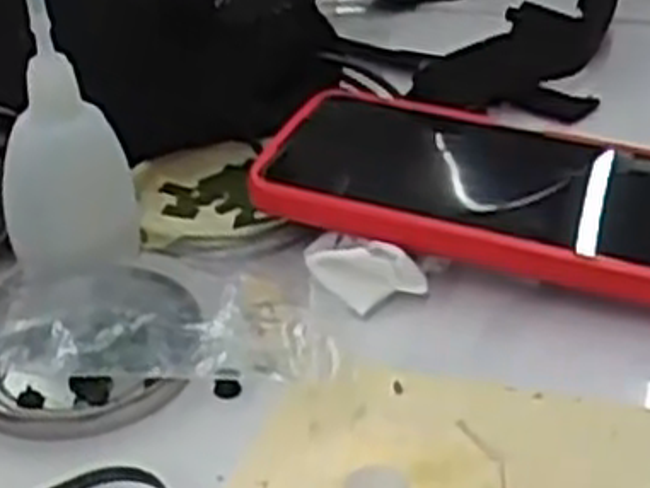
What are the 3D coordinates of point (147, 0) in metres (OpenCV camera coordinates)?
(-0.070, -0.096, 0.480)

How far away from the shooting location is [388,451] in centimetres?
29.7

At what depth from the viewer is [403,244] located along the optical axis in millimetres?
408

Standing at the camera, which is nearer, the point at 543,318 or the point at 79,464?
the point at 79,464

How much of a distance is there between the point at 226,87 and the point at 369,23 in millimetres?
127

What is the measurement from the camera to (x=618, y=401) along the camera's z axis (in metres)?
0.362

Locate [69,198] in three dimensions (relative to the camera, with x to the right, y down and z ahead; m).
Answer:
(-0.088, -0.016, 0.415)

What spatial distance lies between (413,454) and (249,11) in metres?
0.262

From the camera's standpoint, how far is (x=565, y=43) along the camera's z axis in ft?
1.770

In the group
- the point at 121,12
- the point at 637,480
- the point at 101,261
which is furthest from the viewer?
the point at 121,12

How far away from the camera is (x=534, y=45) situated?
53.2cm

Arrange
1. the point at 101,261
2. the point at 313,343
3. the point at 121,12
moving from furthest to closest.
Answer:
the point at 121,12
the point at 101,261
the point at 313,343

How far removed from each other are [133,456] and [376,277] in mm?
106

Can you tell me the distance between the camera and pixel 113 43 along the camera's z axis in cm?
50.2

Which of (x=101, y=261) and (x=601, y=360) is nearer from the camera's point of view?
(x=601, y=360)

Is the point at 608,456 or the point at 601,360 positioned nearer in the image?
the point at 608,456

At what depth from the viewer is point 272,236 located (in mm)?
434

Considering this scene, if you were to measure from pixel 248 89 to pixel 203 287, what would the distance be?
0.136 metres

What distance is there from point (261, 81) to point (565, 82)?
132 millimetres

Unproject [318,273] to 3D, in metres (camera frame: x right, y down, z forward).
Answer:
(-0.002, 0.010, 0.406)

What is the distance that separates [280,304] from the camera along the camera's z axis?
394 millimetres

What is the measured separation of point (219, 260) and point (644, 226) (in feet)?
0.484

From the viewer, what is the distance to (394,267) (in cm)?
40.6
